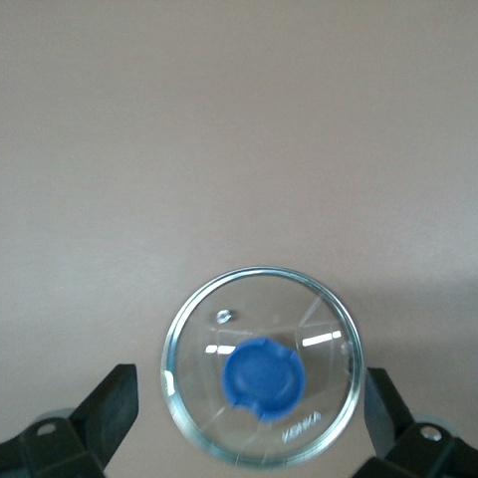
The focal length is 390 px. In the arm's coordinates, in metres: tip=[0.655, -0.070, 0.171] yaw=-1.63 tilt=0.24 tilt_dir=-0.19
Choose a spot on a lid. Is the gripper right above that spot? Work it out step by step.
Lid: at (263, 365)
Where the gripper would land: (258, 352)
Offset right in the image ~ 0.004 m
Offset up in the image ~ -0.010 m
Image right, in the arm's axes = (cos(yaw), sin(yaw)) = (cos(-1.63), sin(-1.63)) = (-0.059, -0.998)
Image up, in the arm's axes = (-sin(yaw), cos(yaw)) = (0.998, -0.059)
Move = offset right * image right + offset up * image up = 0.004 * (-0.059, -0.998) + (-0.010) * (0.998, -0.059) = (-0.010, -0.003) m
New position = tip + move = (0.655, -0.070) + (-0.010, -0.003) = (0.645, -0.073) m
Distance to move = sqrt((-0.010)**2 + (-0.003)**2) = 0.010 m
Lined up (within 0.02 m)? 0.010 < 0.02, so yes
